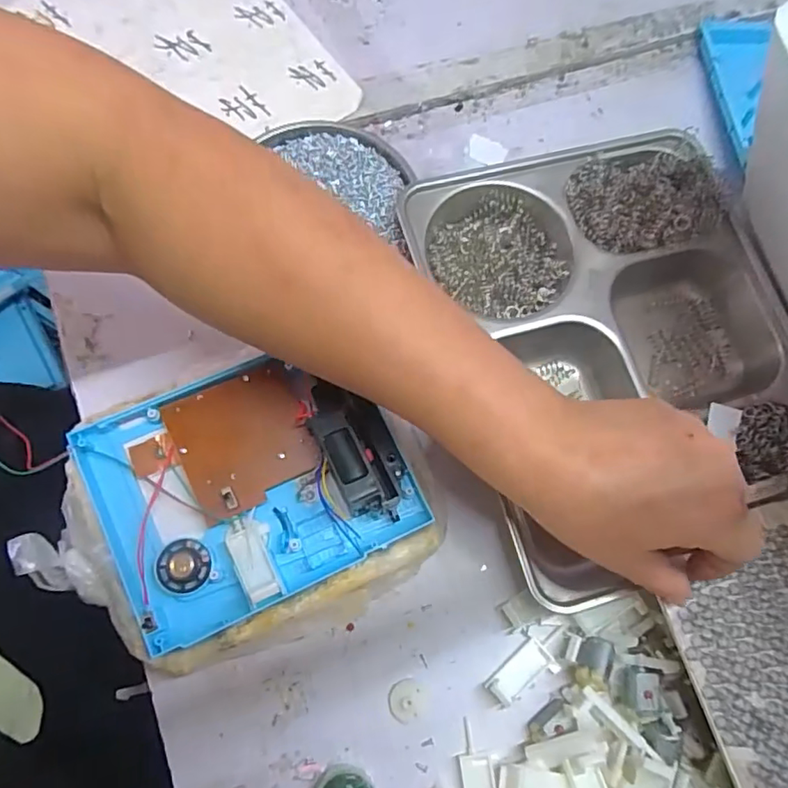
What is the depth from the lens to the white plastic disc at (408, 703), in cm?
32.0
